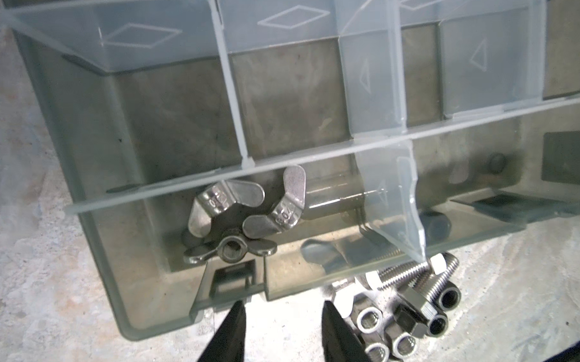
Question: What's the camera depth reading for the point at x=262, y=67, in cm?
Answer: about 13.8 centimetres

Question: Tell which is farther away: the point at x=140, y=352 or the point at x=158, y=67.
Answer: the point at x=140, y=352

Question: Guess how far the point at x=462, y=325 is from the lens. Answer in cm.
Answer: about 19.7 centimetres

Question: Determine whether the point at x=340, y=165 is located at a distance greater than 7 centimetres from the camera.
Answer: yep

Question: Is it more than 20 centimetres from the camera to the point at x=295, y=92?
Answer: nope

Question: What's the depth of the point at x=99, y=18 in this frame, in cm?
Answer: about 8.2 centimetres

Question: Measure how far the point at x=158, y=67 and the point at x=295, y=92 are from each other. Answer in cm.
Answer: about 8.4 centimetres

